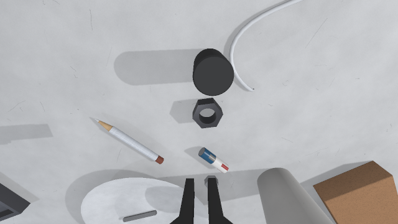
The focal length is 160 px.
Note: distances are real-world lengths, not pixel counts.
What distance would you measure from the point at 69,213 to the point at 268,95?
407 mm

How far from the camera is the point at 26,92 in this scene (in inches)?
7.66

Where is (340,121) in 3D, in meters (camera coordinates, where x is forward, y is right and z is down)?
(0.218, 0.191, 0.013)

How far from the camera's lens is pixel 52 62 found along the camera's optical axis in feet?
0.587

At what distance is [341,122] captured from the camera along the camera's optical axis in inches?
8.61

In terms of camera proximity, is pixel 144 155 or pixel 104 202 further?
pixel 104 202

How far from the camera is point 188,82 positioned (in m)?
0.191

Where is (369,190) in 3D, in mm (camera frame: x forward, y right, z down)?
(238, 251, 116)

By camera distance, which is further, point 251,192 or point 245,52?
point 251,192

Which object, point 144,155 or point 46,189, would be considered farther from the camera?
point 46,189

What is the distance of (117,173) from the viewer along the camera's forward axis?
0.848 ft

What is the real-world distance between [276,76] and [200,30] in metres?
0.102

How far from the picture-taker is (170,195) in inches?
10.94

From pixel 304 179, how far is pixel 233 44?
9.86 inches

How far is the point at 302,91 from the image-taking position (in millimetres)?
198

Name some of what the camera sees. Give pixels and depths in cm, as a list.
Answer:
- cup [287, 200]: 20.4 cm
- cylinder [212, 72]: 13.7 cm
- battery [213, 160]: 23.0 cm
- plate [136, 201]: 28.6 cm
- nut [209, 119]: 20.5 cm
- pen [132, 142]: 22.0 cm

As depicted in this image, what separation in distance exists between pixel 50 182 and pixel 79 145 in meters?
0.107

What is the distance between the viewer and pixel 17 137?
0.738 ft
